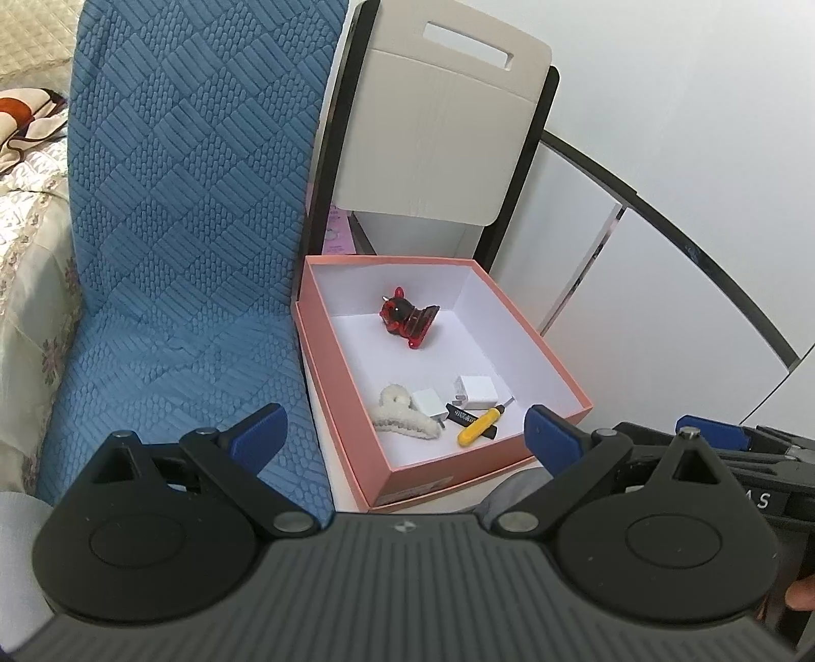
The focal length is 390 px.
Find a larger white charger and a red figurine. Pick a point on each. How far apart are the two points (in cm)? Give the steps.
Larger white charger: at (476, 392), depth ≈ 54.7 cm
Red figurine: at (408, 318), depth ≈ 60.5 cm
Gap across the image ≈ 14.7 cm
Depth gap = 60.5 - 54.7 = 5.8 cm
Straight-line distance = √(gap across the image² + depth gap²) = √(14.7² + 5.8²) = 15.8 cm
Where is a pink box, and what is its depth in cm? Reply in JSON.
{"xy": [351, 392], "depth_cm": 38.4}
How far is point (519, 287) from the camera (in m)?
0.723
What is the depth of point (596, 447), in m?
0.086
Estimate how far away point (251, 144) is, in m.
0.419
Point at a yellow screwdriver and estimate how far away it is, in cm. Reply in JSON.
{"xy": [479, 426], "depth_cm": 49.9}
